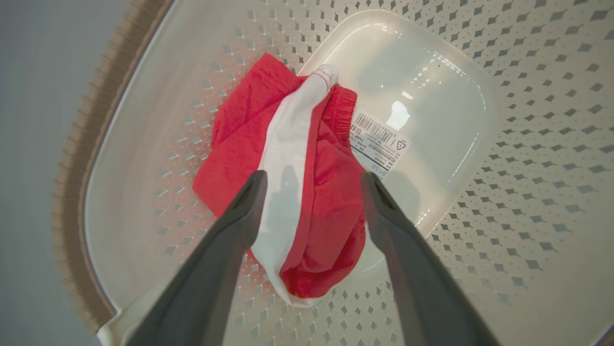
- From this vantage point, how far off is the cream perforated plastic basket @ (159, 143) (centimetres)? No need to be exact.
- 12 cm.
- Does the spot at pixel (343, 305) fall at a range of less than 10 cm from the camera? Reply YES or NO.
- NO.
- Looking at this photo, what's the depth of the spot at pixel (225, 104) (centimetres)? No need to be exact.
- 15 cm.
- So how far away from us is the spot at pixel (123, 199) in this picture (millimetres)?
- 114 mm.
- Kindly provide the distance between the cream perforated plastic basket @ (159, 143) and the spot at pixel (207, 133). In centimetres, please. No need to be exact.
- 3 cm.
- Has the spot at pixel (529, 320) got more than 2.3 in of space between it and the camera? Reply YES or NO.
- YES.
